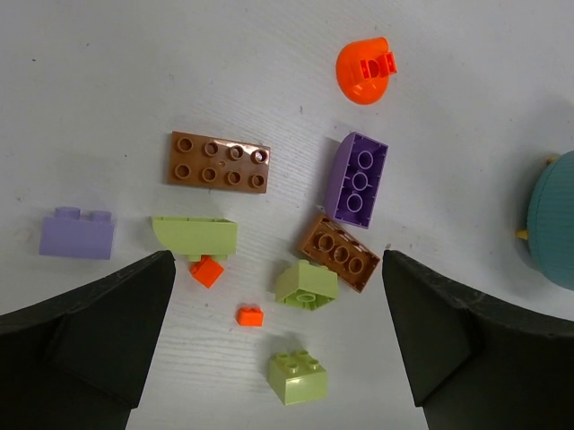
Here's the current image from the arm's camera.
[request] If a marble started at the ribbed teal round plastic tub at pixel column 551, row 210 and rolled straight toward the right edge of the photo, would it cross the photo's centre line?
[reply] No.
[request] Splitting the image down the middle and listing items per half, on which half's list, right or left, does the ribbed teal round plastic tub at pixel column 551, row 210 not appear?
[reply] Left.
